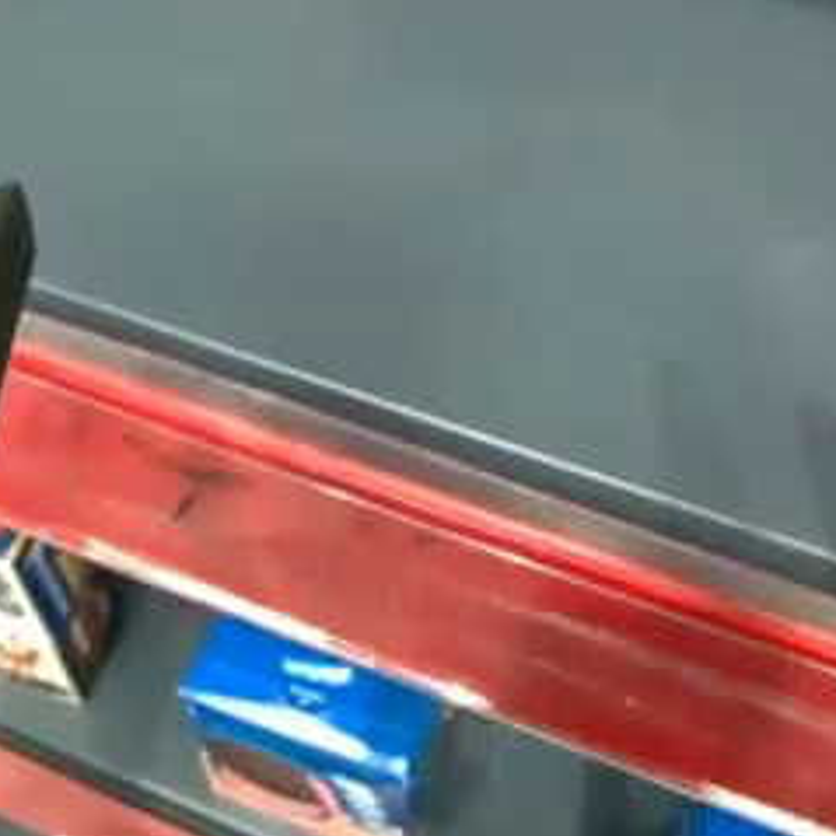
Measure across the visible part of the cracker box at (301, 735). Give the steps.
True size ~ 9.8 cm
Opposite edges: (183, 686), (415, 783)
Size in the image = sqrt((415 - 183)**2 + (783 - 686)**2) = 251 px
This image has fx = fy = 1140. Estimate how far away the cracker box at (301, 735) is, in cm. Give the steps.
Depth = focal length * true size / size in the image = 1140 * 9.8 / 251 = 44.5 cm
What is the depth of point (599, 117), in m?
0.220
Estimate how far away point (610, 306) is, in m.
0.193
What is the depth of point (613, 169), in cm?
21.2
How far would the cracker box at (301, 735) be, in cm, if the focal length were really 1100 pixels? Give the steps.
Depth = focal length * true size / size in the image = 1100 * 9.8 / 251 = 42.9 cm
